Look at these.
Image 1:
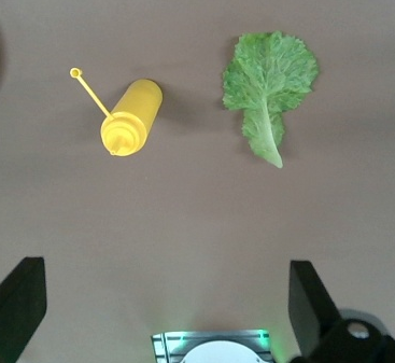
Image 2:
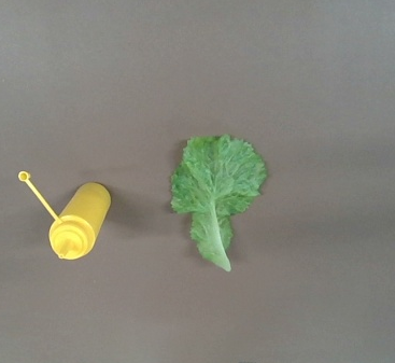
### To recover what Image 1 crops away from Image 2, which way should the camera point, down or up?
Up.

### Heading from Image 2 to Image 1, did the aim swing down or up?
Down.

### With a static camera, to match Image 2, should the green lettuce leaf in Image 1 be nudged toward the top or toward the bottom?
Toward the bottom.

